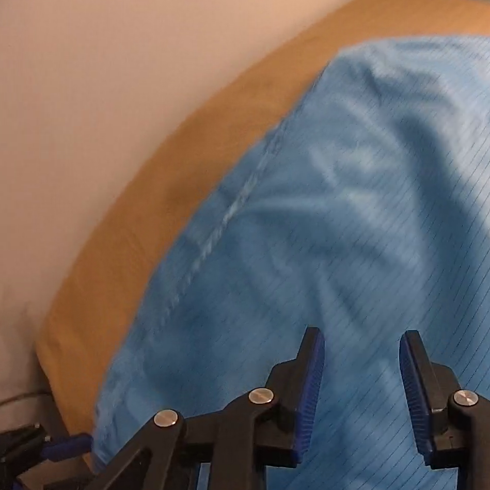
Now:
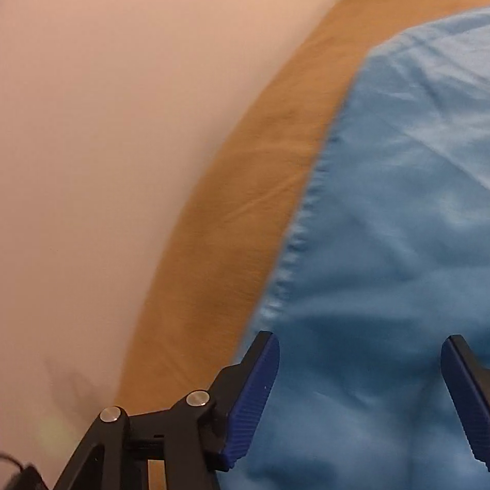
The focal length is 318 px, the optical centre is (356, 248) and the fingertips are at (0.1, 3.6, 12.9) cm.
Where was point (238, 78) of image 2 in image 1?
[238, 51]
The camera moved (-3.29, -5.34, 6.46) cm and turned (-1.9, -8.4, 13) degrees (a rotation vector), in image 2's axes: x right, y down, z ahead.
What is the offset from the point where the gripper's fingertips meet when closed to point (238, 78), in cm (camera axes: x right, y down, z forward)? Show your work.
In image 1: (238, 51)
Lens distortion: too large to triangulate
Estimated depth ~ 22.8 cm
Right of the camera ~ -10.0 cm
Down from the camera ~ -14.4 cm
From the fingertips = (right, down, depth) - fingertips = (-10.0, -14.4, 22.8) - (0.1, 3.6, 12.9) = (-10.1, -18.0, 9.9) cm
Would closing now pinch that exact spot? no
